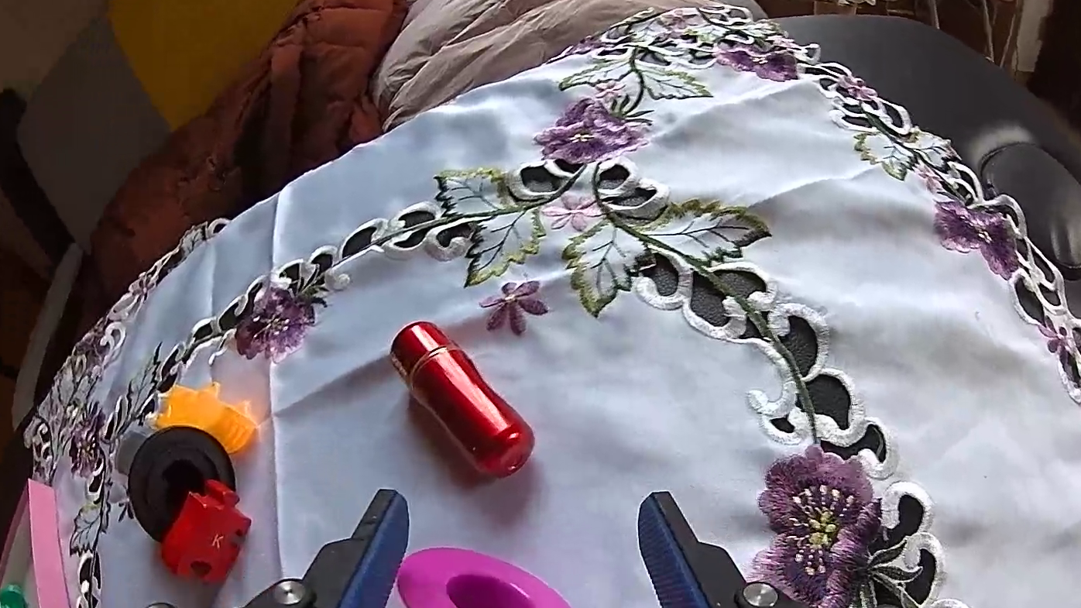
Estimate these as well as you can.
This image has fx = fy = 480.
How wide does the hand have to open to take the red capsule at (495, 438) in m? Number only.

0.022

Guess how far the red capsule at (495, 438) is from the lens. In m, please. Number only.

0.160

